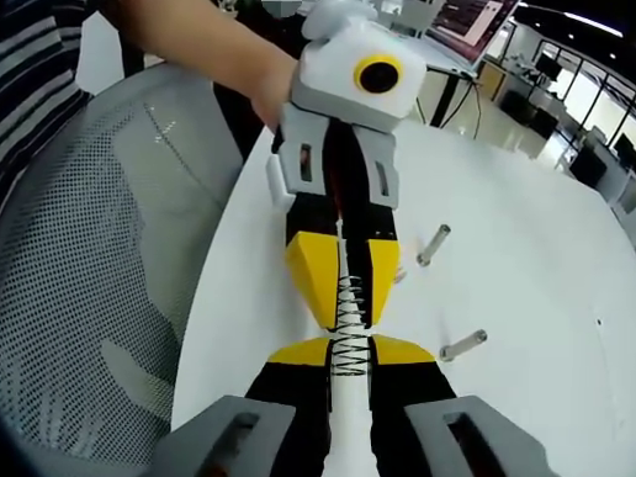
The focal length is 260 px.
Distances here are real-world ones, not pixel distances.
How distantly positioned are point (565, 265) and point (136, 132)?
0.628m

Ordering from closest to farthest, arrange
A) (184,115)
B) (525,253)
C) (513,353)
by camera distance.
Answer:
(513,353) → (184,115) → (525,253)

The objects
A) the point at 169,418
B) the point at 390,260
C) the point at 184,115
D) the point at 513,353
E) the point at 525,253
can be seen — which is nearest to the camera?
the point at 390,260

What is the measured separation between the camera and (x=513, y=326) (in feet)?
0.748

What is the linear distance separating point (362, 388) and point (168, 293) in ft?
0.648

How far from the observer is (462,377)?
0.193 m

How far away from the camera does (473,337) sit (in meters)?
0.167

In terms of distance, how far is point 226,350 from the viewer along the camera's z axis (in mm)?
195

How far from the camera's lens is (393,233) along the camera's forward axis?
144 millimetres

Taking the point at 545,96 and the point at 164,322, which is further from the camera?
the point at 545,96

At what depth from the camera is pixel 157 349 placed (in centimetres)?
19.4

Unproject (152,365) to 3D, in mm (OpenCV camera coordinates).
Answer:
(-154, 117, 183)

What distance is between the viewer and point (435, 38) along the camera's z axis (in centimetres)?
53.2

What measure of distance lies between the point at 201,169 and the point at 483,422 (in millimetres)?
326

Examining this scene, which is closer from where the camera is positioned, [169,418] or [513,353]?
[169,418]

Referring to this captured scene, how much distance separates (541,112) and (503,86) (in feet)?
2.904

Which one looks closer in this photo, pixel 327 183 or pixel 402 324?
pixel 327 183

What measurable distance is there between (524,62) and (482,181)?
572.0cm

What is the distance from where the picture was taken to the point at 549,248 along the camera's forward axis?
319 millimetres

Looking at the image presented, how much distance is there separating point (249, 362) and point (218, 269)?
0.095m

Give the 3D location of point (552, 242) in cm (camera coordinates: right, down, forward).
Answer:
(42.1, 1.4, 33.1)

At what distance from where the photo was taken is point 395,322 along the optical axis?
22.8cm

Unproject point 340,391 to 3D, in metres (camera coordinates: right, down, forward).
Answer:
(0.016, 0.123, 0.184)
